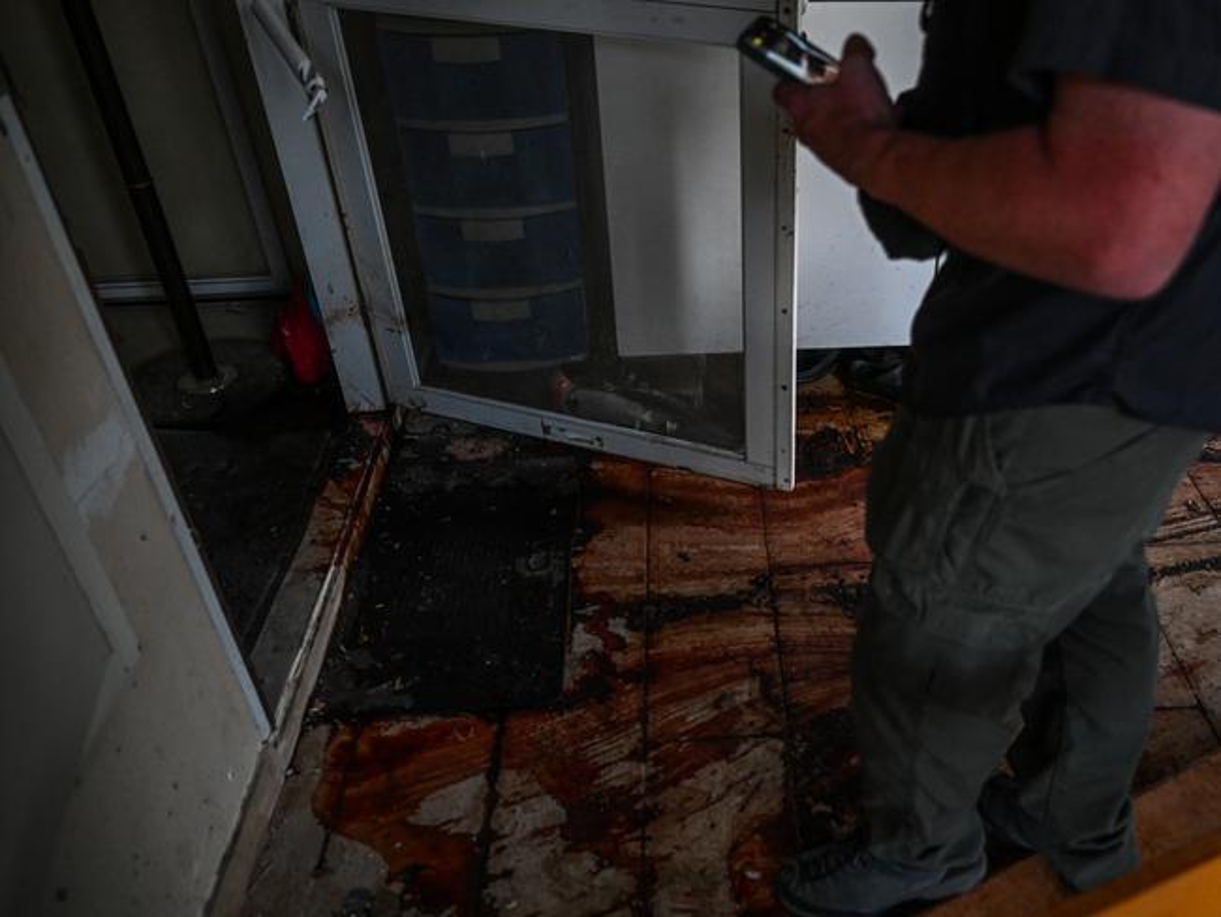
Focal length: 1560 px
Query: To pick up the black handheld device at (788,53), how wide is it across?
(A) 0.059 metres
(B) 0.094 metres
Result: (A)
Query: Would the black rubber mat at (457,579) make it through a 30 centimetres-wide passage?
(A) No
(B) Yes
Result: (A)
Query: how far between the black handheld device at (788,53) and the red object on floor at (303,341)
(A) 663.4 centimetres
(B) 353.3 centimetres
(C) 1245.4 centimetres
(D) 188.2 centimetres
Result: (D)
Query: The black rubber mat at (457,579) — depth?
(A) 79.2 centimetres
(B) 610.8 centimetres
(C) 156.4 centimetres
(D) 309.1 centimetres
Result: (D)
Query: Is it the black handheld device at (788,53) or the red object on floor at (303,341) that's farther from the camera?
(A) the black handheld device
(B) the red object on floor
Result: (B)
